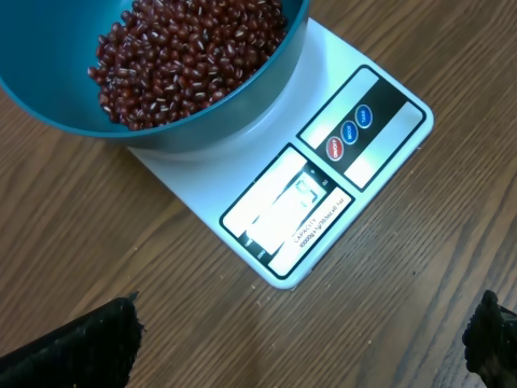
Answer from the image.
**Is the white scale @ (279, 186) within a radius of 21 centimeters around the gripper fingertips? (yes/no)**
yes

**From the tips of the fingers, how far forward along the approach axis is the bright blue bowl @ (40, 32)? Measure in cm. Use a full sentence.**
Measured along the approach axis, the fingertips are short of the bright blue bowl @ (40, 32) by 14.4 centimeters.

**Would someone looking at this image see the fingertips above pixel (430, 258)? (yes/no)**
No.

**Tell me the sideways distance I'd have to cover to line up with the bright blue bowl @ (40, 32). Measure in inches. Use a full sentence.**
To line the gripper up with the bright blue bowl @ (40, 32), it needs to move 6.0 inches left.

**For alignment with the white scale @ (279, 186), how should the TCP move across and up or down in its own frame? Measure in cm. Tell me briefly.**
The gripper should go 1.9 centimeters left and 2.0 centimeters down.

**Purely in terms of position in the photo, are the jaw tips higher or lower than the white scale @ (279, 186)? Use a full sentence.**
In the photo, the jaw tips appear lower than the white scale @ (279, 186).

